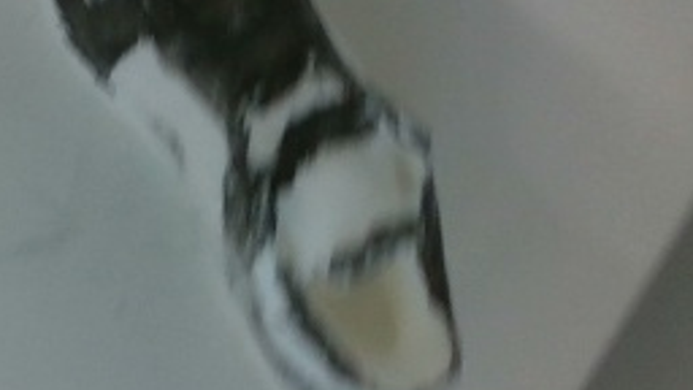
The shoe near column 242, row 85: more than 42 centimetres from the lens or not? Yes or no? No.
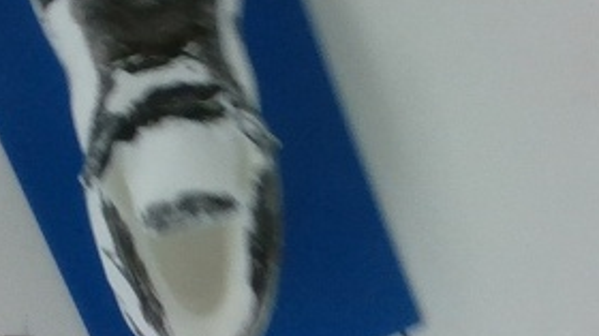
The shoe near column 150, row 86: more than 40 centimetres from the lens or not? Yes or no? No.
